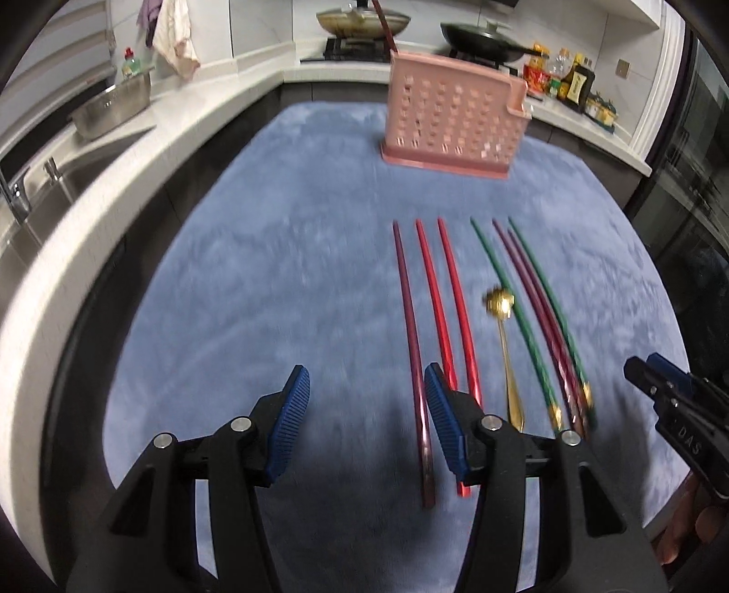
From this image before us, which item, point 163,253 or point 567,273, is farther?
point 163,253

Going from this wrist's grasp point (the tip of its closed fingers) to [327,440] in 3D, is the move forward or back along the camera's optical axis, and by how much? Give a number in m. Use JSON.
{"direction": "forward", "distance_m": 0.029}

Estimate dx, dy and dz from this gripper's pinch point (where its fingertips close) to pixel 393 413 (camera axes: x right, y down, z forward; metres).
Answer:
(0.019, 0.041, 0.041)

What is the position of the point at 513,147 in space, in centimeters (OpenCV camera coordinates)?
(19.9, -20.0, 29.9)

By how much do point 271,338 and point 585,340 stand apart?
0.277 meters

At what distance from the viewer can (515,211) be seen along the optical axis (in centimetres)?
29.8

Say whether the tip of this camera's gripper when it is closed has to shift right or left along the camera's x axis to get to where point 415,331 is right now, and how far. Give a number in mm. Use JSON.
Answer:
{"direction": "right", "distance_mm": 37}

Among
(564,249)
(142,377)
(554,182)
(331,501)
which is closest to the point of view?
(331,501)

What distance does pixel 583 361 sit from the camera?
19.2 cm

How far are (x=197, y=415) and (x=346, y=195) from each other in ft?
0.826

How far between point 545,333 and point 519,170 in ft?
0.961

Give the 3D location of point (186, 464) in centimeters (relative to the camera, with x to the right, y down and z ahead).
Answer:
(-5.4, 5.1, 6.0)

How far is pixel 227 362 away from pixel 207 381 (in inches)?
0.85

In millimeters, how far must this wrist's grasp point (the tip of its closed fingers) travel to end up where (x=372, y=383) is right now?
57

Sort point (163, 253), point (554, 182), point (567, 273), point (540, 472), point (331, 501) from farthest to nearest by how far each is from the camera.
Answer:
point (554, 182) → point (163, 253) → point (567, 273) → point (331, 501) → point (540, 472)

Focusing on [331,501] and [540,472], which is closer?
[540,472]

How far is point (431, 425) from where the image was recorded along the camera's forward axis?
0.168m

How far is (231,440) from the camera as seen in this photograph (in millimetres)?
66

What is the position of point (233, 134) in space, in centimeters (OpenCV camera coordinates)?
(-25.0, -30.6, 42.6)

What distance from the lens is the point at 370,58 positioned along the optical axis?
2.049 feet

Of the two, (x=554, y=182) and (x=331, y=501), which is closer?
(x=331, y=501)

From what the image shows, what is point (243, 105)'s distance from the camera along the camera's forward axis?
417mm

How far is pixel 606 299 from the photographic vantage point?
232 millimetres

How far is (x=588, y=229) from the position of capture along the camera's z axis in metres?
0.301

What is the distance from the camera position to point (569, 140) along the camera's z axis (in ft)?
1.977

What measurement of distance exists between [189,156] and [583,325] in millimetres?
539

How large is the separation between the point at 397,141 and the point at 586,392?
0.339 metres
